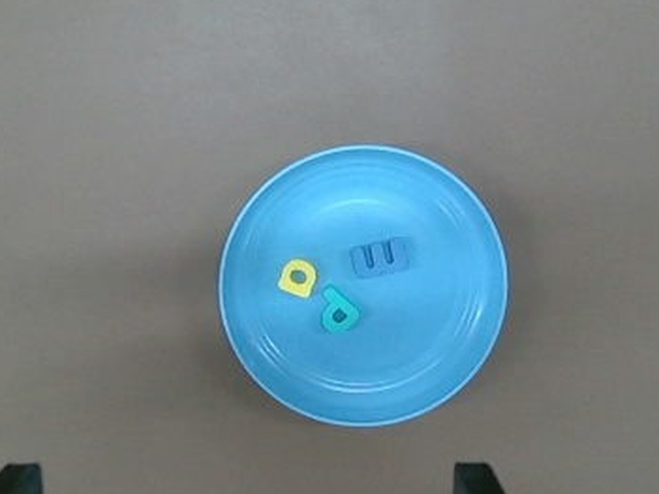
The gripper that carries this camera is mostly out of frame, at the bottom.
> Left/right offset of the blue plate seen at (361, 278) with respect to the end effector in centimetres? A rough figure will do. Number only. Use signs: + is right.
6
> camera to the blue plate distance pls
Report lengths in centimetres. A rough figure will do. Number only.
51
